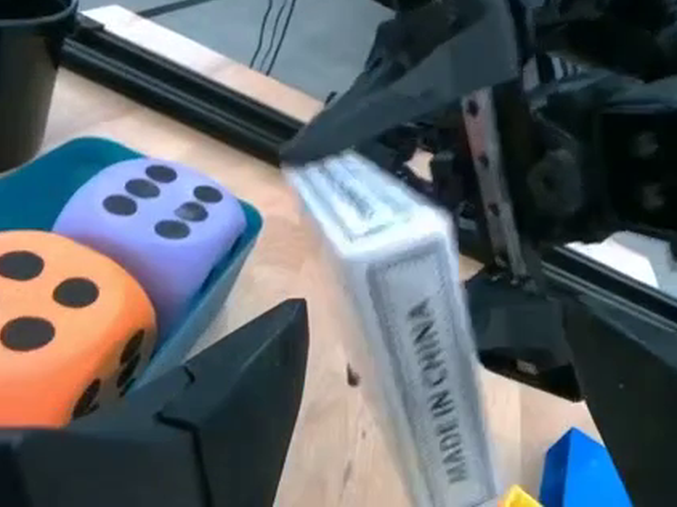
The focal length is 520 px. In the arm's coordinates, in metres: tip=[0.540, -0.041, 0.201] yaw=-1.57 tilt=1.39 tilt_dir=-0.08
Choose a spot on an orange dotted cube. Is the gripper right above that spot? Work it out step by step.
Orange dotted cube: pixel (13, 331)
Spot straight below the gripper: (433, 315)
Offset right in the picture ≈ -0.113 m
Offset up in the picture ≈ 0.056 m (as if seen from straight overhead; perspective puts the point's pixel below the landing spot)
Picture right, in the arm's axes = (cos(yaw), sin(yaw)) = (cos(-1.57), sin(-1.57)) = (0.001, -1.000)
Picture up, in the arm's axes = (-sin(yaw), cos(yaw)) = (1.000, 0.001)
Move = offset right × picture right + offset up × picture up = -0.113 × (0.001, -1.000) + 0.056 × (1.000, 0.001) = (0.056, 0.113) m
New position = tip + move = (0.540, -0.041) + (0.056, 0.113) = (0.596, 0.072) m
Distance to move = √(0.056² + 0.113²) = 0.126 m
Lined up (within 0.02 m)? 0.126 ≥ 0.02, so no
